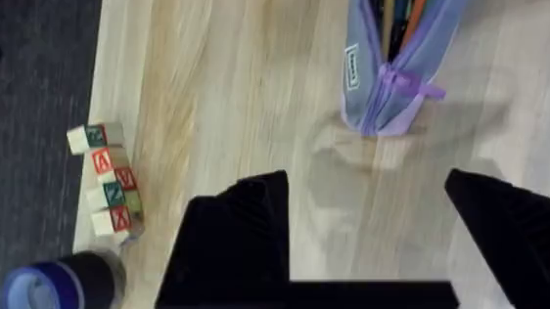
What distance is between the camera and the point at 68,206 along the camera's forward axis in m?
1.80

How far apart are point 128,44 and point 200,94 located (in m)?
0.13

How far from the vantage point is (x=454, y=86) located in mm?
348

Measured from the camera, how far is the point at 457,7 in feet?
0.92

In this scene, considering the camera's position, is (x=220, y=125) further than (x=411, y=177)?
Yes

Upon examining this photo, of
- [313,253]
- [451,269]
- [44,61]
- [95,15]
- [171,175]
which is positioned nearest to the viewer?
[451,269]

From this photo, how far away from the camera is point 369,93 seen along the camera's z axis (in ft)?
0.98

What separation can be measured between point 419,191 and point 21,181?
2146 mm

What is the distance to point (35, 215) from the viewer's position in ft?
6.19

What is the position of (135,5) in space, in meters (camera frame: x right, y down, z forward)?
(-0.188, -0.201, 0.487)

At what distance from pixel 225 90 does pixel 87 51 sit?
1.56 meters

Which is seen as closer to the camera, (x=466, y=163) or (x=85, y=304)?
(x=466, y=163)

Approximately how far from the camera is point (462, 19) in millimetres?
342

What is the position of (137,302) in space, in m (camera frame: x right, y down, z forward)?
(-0.193, 0.209, 0.509)

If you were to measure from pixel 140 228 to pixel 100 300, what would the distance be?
10.1cm

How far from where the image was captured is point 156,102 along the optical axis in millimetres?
481

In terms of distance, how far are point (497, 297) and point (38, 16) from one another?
2.17 meters

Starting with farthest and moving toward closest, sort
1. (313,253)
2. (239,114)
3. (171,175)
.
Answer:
1. (171,175)
2. (239,114)
3. (313,253)

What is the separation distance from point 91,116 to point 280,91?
29.4 centimetres

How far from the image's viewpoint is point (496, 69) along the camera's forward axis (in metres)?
0.33

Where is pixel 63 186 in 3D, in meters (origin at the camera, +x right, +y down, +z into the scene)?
(-1.048, 0.158, 1.802)

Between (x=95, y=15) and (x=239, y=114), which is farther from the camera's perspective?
(x=95, y=15)

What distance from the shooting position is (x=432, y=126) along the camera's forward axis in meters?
0.36
